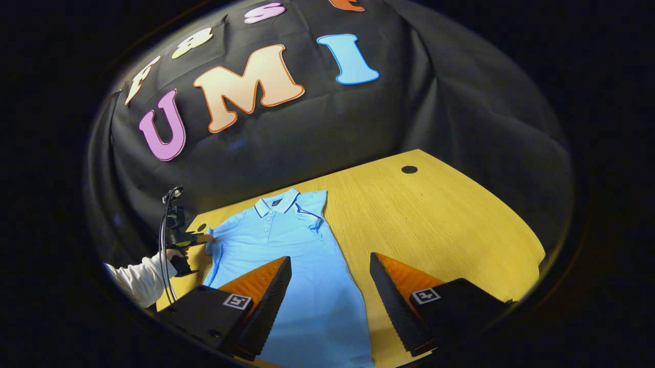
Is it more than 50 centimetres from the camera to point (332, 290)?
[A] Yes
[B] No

[B] No

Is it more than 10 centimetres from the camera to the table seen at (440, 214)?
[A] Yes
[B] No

[A] Yes

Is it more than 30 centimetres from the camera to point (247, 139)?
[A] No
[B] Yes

[B] Yes

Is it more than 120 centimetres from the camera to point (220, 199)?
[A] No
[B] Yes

[A] No

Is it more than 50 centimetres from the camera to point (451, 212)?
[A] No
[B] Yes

[A] No

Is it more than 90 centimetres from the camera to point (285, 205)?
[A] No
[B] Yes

[A] No

